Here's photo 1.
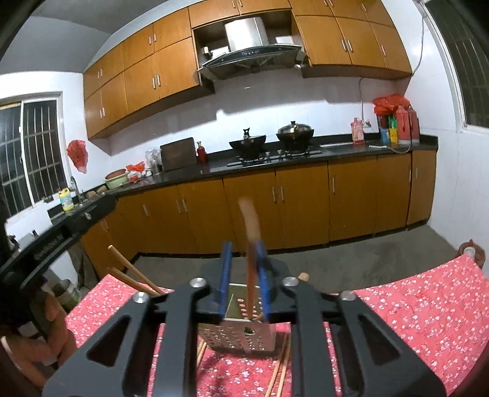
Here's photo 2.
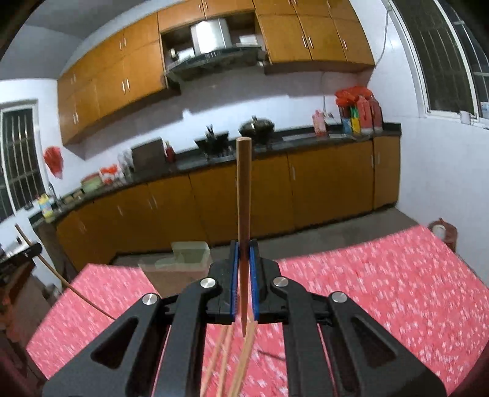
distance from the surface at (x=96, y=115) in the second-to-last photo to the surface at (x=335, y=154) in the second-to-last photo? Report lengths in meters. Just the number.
2.51
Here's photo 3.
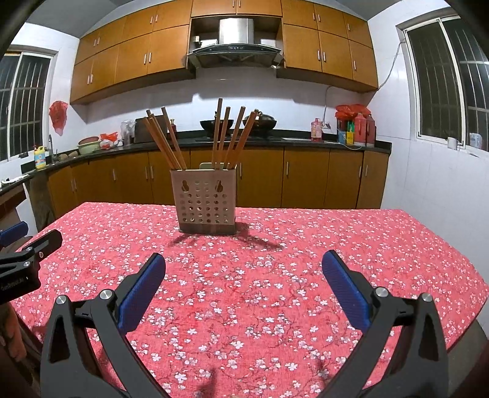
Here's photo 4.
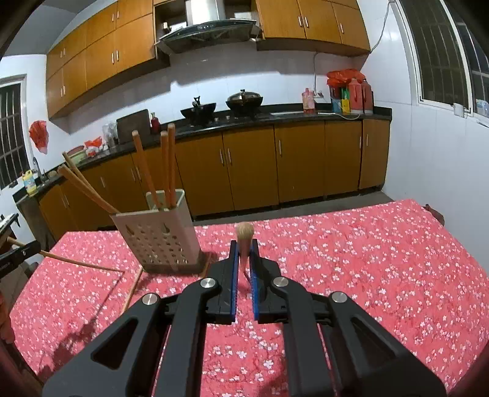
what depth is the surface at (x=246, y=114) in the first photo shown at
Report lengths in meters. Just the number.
1.73
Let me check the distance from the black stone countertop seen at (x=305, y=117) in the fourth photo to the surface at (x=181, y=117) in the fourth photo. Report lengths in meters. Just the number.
1.22
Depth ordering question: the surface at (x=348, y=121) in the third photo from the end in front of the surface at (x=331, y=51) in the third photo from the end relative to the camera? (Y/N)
N
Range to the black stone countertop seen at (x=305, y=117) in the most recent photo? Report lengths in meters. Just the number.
1.29
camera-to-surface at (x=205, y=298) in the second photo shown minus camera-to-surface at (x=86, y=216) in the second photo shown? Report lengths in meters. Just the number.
-1.30
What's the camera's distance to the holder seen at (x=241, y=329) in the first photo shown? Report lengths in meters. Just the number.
0.22
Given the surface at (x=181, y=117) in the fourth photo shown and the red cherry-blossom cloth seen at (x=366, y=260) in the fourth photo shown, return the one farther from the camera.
surface at (x=181, y=117) in the fourth photo shown
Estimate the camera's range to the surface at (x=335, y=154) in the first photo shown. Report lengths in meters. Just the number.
1.22
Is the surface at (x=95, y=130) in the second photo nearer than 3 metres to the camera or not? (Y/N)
Y
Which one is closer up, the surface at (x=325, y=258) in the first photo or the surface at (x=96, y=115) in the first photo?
surface at (x=325, y=258) in the first photo
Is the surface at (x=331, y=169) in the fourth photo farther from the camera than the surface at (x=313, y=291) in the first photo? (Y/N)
Y
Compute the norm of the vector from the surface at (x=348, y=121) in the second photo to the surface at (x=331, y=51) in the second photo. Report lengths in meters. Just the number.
0.74
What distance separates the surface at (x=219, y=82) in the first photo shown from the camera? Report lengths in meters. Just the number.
1.65
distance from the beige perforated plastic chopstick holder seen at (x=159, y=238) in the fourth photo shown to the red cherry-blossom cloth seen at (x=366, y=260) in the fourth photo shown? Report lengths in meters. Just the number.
0.37
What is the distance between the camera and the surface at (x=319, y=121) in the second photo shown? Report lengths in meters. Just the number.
1.70
